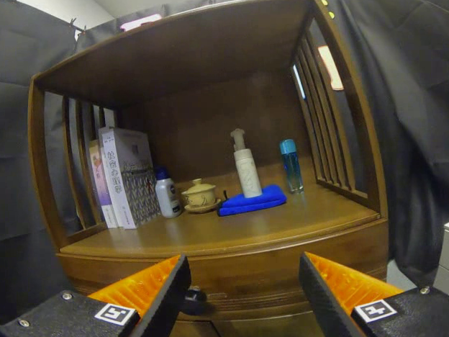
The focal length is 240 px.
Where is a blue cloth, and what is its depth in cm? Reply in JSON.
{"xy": [272, 199], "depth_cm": 46.8}
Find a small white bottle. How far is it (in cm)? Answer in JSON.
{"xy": [246, 168], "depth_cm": 55.8}
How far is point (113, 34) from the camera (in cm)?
123.4
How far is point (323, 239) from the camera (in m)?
0.266
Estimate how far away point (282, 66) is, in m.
0.604
